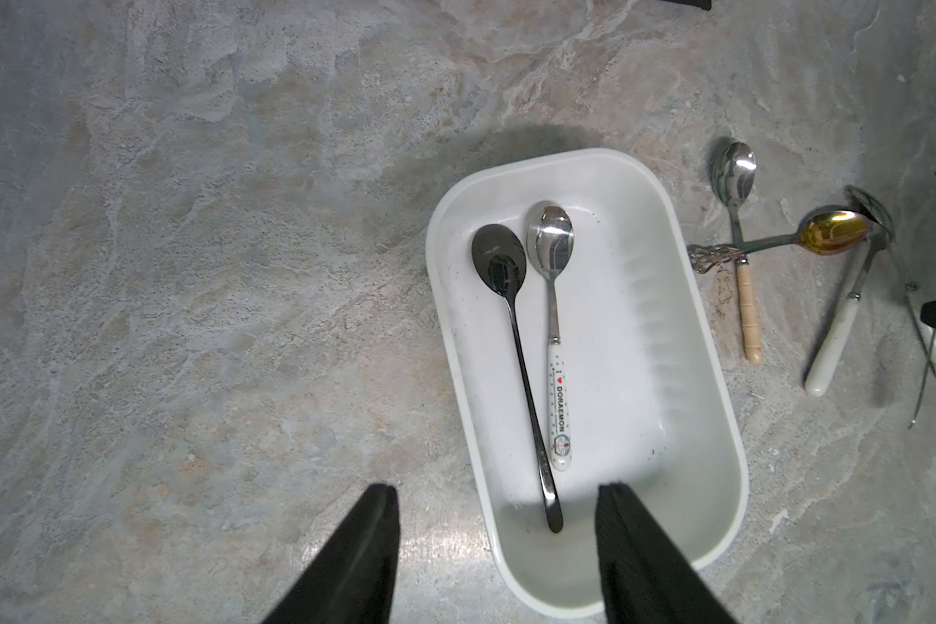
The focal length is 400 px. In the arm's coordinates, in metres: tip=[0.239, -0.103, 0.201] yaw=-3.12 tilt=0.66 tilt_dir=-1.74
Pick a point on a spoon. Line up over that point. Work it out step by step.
Spoon: pixel (550, 225)
Where the gripper would land: (464, 417)
Error right in the image ≈ 0.064 m
Error up in the image ≈ 0.120 m
Image right, in the arm's axes = (cos(yaw), sin(yaw)) = (cos(-3.12), sin(-3.12)) = (-1.000, -0.022)
Image up, in the arm's axes = (-sin(yaw), cos(yaw)) = (0.022, -1.000)
Move = error right × image right + error up × image up = 0.064 × (-1.000, -0.022) + 0.120 × (0.022, -1.000) = (-0.061, -0.121) m
New position = tip + move = (0.239, -0.103) + (-0.061, -0.121) = (0.178, -0.224) m
Distance to move = √((-0.061)² + (-0.121)²) = 0.136 m
Lined up before the move (within 0.02 m)? 0.136 ≥ 0.02, so no
